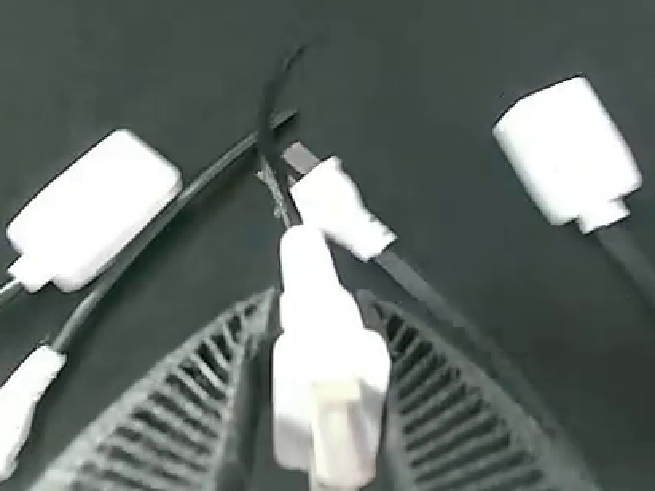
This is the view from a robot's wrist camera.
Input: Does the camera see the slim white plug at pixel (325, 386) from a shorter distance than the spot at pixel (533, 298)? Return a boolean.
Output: true
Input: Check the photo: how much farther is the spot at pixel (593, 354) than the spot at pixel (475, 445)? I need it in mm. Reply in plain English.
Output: 162 mm more distance.
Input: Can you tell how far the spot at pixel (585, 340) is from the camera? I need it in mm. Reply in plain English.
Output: Looks like 256 mm.
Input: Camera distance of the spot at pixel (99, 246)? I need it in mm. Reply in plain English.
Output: Somewhere near 246 mm.
